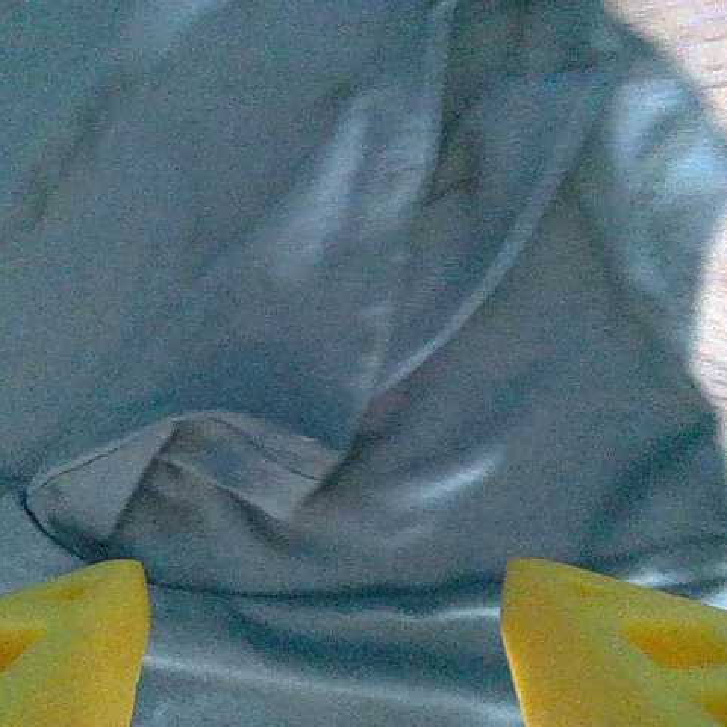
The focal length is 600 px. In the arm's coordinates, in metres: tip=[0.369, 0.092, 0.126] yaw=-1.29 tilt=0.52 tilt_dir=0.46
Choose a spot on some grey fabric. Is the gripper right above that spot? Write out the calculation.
Grey fabric: pixel (291, 306)
Spot straight below the gripper: (355, 486)
Offset right in the image: about -0.021 m
Offset up in the image: about 0.062 m
Image right, in the arm's axes = (cos(yaw), sin(yaw)) = (cos(-1.29), sin(-1.29)) = (0.277, -0.961)
Image up, in the arm's axes = (-sin(yaw), cos(yaw)) = (0.961, 0.277)
Move = offset right * image right + offset up * image up = -0.021 * (0.277, -0.961) + 0.062 * (0.961, 0.277) = (0.054, 0.037) m
New position = tip + move = (0.369, 0.092) + (0.054, 0.037) = (0.423, 0.129) m
Distance to move = sqrt(0.054^2 + 0.037^2) = 0.065 m
Lined up (within 0.02 m)? 0.065 >= 0.02, so no
